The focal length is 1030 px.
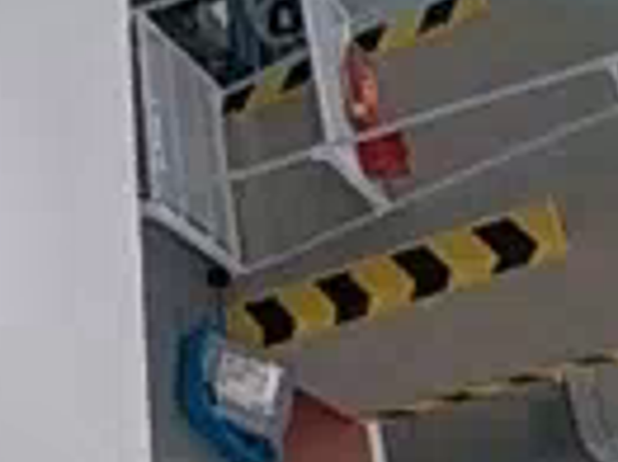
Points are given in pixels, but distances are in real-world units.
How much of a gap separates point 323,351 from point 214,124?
63.5 centimetres

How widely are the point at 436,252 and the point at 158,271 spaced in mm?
610

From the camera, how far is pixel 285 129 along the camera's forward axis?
260.6cm

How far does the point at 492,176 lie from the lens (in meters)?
2.282

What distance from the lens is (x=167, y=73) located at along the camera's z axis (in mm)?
2457

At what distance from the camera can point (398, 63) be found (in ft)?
8.365

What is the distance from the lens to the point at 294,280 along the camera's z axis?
240.1 centimetres

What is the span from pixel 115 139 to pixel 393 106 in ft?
6.572

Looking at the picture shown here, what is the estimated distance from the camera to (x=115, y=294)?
485 mm

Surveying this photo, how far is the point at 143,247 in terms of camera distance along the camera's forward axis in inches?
87.60

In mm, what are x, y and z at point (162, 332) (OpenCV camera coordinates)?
(-318, 218, 2182)

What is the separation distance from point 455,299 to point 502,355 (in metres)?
0.401

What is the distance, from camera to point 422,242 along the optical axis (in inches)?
90.49

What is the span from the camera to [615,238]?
87.54 inches

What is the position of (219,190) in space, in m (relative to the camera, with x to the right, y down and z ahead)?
(-0.224, -0.098, 2.492)

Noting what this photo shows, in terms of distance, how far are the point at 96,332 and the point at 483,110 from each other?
195.9 centimetres

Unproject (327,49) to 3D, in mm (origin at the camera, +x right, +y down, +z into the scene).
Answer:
(35, -394, 2241)

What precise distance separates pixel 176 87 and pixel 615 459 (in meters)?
5.540
